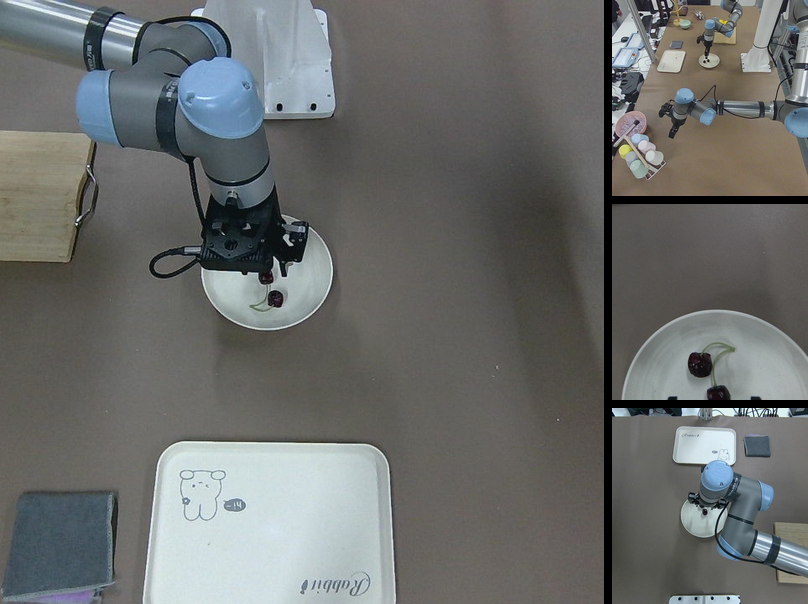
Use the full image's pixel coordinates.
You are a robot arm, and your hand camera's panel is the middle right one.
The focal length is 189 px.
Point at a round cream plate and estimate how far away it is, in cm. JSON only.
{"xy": [668, 347], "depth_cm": 20.7}
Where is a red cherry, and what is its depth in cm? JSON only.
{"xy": [700, 363], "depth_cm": 19.8}
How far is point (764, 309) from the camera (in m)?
0.205
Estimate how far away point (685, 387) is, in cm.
20.9
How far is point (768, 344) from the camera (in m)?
0.192
